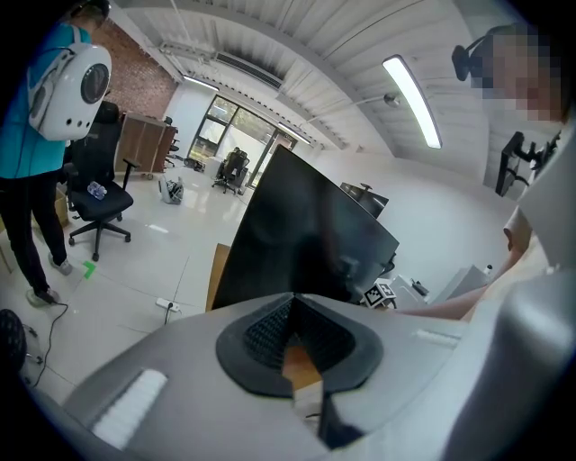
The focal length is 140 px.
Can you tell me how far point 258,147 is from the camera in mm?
4544

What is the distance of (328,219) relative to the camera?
256mm

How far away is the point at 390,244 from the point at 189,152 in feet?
19.251

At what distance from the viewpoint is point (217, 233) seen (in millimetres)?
1796

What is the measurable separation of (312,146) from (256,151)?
2.146 m

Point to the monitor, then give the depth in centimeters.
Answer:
(306, 229), 24.4 centimeters

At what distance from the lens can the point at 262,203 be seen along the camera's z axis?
7.65 inches

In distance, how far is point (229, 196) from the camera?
323.6 cm

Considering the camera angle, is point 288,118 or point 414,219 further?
point 288,118

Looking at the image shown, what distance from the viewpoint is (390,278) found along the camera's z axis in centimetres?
173.1

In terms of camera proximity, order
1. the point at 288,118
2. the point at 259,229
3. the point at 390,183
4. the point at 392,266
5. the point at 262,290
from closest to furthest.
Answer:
the point at 259,229 → the point at 262,290 → the point at 392,266 → the point at 390,183 → the point at 288,118

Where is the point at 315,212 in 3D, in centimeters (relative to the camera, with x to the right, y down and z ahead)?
(4.6, -2.7, 23.8)

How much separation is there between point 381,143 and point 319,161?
2.353 m

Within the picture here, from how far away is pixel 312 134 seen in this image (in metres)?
4.120

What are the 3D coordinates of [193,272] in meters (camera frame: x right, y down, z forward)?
(-0.909, 0.417, 1.089)

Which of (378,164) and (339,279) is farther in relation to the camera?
(378,164)

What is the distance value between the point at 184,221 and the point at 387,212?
3.269 m

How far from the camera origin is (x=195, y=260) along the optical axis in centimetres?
121.6
